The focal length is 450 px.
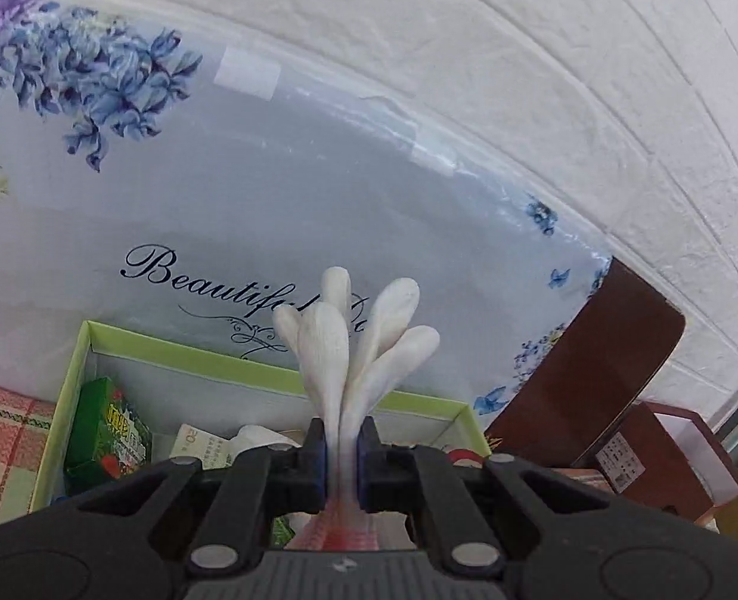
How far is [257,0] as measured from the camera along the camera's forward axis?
0.179 m

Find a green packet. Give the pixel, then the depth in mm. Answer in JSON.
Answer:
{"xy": [108, 434], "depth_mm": 207}

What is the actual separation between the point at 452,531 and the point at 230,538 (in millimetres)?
36

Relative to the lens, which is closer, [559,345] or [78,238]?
[78,238]

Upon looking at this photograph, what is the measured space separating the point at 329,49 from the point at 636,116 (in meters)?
0.229

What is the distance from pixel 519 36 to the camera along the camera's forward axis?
0.718 ft

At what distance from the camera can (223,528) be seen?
63 millimetres

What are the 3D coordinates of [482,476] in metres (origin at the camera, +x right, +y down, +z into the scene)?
(0.025, 0.038, 0.090)

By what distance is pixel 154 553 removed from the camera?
2.08 inches

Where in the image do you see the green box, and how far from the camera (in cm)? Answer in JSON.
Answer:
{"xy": [254, 361], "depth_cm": 27.6}

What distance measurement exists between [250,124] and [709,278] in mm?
505

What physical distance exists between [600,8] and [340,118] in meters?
0.195

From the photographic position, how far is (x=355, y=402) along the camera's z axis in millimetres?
141

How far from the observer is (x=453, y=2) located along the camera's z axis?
0.659 ft

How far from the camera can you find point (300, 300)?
0.844ft

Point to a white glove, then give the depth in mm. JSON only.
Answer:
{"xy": [326, 345], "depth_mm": 146}

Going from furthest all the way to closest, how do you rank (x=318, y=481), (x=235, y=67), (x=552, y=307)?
(x=552, y=307)
(x=235, y=67)
(x=318, y=481)

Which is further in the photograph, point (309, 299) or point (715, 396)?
point (715, 396)

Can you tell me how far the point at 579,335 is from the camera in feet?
1.161

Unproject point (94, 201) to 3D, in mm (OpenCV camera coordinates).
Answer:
(-138, -52, 190)
